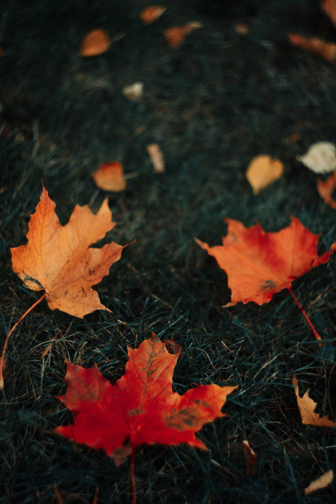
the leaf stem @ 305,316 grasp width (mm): 2
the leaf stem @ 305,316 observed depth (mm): 264
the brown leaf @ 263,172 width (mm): 36
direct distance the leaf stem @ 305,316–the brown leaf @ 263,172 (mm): 166
